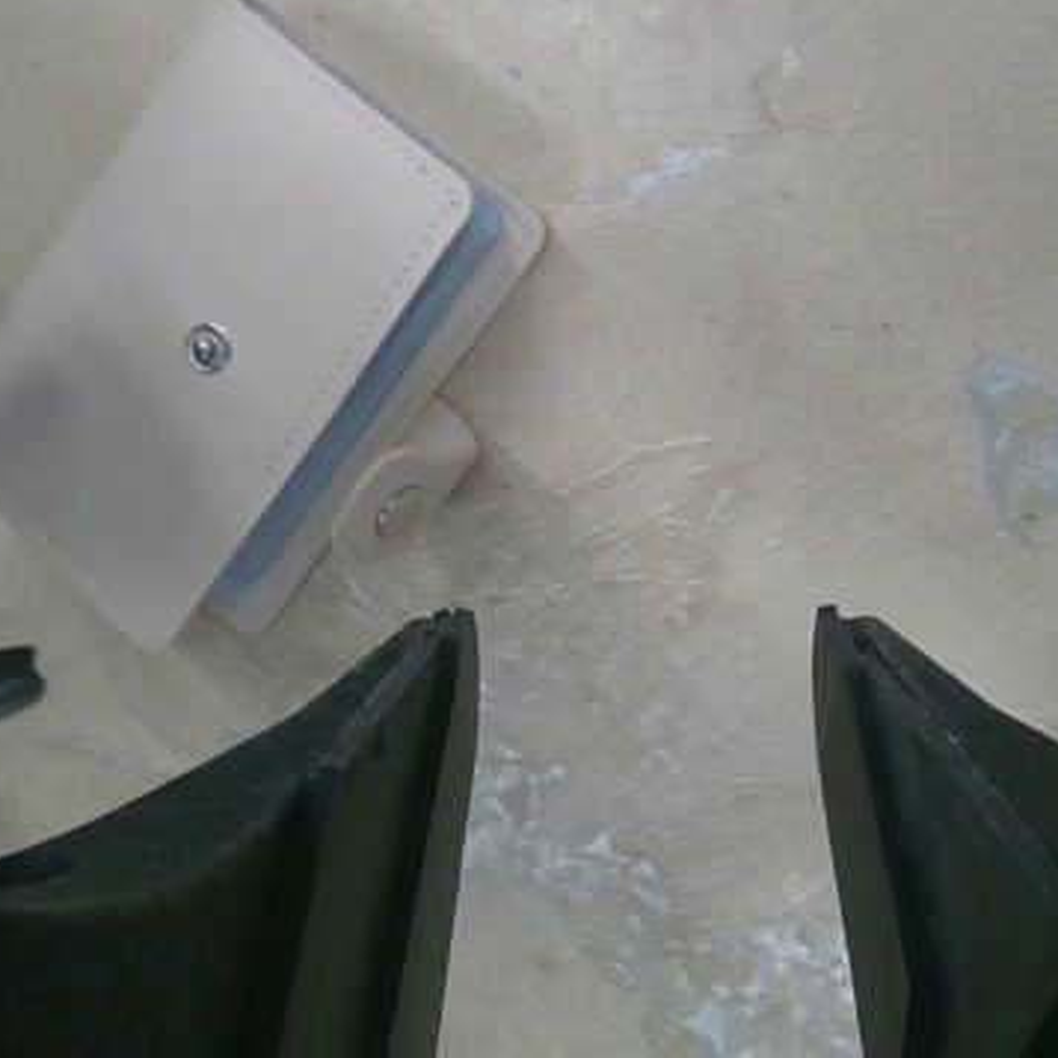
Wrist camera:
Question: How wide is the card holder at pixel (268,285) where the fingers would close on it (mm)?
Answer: 88

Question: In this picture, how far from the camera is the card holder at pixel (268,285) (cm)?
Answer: 23.3

